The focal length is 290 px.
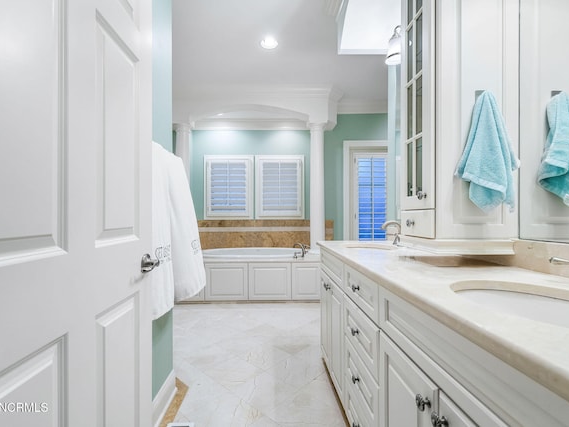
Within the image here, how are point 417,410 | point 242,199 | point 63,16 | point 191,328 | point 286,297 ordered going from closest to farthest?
point 63,16, point 417,410, point 191,328, point 286,297, point 242,199

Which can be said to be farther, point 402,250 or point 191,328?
point 191,328

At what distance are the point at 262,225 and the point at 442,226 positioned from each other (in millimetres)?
3565

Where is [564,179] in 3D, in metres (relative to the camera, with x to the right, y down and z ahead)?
(0.99, -0.12, 1.05)

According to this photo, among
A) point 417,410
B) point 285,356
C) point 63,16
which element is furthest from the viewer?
point 285,356

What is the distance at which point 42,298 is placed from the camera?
0.57m

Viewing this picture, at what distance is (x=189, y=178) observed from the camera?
439cm

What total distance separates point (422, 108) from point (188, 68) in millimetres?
2811

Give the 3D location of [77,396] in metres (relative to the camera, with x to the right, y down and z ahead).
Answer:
(-0.49, 0.43, 0.68)

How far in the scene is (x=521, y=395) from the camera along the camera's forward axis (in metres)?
0.49

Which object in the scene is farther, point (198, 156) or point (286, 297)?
point (198, 156)

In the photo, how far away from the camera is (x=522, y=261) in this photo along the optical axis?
3.78 feet

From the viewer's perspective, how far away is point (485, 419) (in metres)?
0.56

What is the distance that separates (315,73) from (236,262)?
2428 mm

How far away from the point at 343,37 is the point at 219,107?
1878mm

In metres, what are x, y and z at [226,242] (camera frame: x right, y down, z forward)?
(-0.92, 0.46, 4.59)

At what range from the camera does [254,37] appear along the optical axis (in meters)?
2.69

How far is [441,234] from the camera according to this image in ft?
3.91

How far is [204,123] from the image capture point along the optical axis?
459cm

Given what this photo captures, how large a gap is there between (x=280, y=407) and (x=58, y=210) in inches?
63.4

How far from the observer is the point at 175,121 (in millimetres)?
3773

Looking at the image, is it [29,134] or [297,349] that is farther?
[297,349]

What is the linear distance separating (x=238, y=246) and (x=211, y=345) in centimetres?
220
